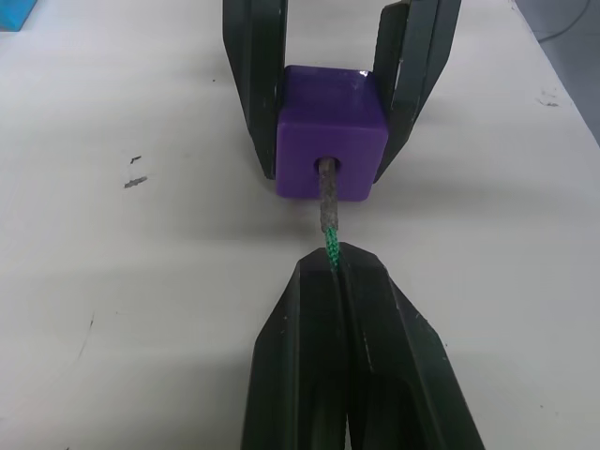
Looking at this photo, what's the depth of the purple block @ [333, 131]? Answer in cm. Round it. Return JSON.
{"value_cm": 9}
Is the distance from the camera to the spot at [319, 328] greater than the distance to the spot at [598, 241]? Return JSON.
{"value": false}
Length of the straight line joining the spot at [319, 328] and the purple block @ [333, 131]? Answer in cm. Round it. Return JSON.
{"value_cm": 5}
The spot at [277, 67] is how far from the camera? Answer in cm. Round it. Return JSON.
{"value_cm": 9}
Along the viewing direction, how far away is the spot at [464, 284]? Answer in cm. Round it. Return JSON.
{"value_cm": 10}
